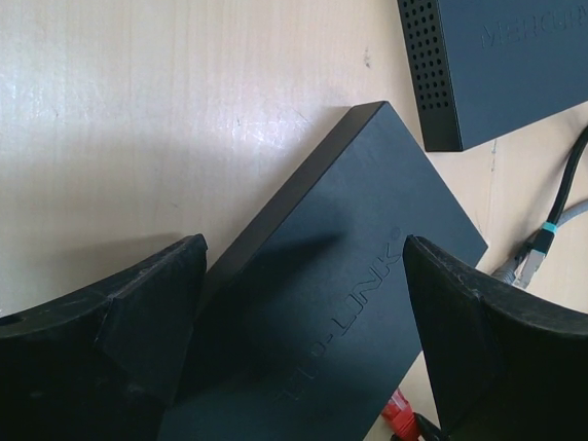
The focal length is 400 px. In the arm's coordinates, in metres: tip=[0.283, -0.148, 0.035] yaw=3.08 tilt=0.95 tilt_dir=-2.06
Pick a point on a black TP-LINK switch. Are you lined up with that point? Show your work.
Black TP-LINK switch: pixel (338, 297)
Spot straight below the gripper: (304, 243)
Error right in the picture ≈ 0.015 m
Error up in the picture ≈ -0.022 m
Picture right, in the arm's axes = (cos(yaw), sin(yaw)) = (cos(3.08), sin(3.08)) = (-0.998, 0.062)
Picture up, in the arm's axes = (-sin(yaw), cos(yaw)) = (-0.062, -0.998)
Move = error right × picture right + error up × picture up = 0.015 × (-0.998, 0.062) + (-0.022) × (-0.062, -0.998) = (-0.014, 0.023) m
Goal = tip + move = (0.283, -0.148) + (-0.014, 0.023) = (0.269, -0.125) m
Distance to move = √((-0.014)² + 0.023²) = 0.027 m
Lined up (within 0.02 m)? 0.027 ≥ 0.02, so no
